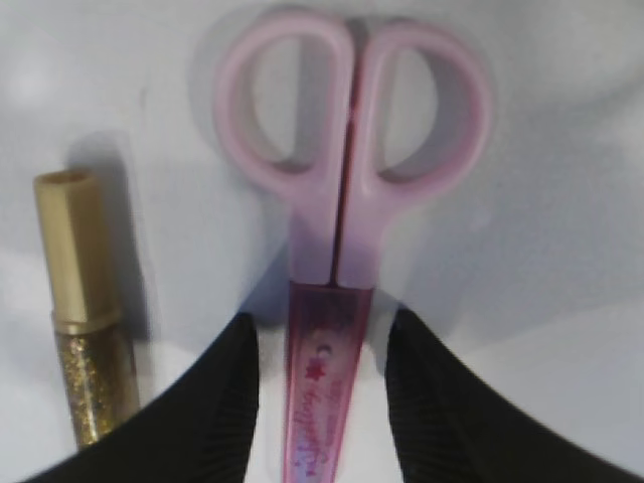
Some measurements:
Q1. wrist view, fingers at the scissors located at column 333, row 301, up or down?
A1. In the picture, up.

